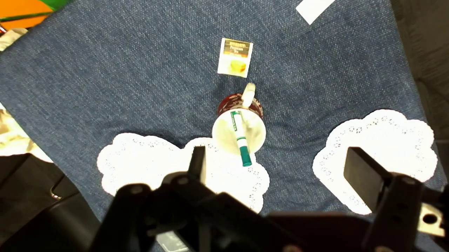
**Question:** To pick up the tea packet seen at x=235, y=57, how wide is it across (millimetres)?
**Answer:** 57mm.

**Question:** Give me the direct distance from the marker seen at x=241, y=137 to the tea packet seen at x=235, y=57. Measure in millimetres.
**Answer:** 148mm.

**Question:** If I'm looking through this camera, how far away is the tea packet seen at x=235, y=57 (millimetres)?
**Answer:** 476mm.

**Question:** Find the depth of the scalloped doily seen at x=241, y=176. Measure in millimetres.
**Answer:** 586mm.

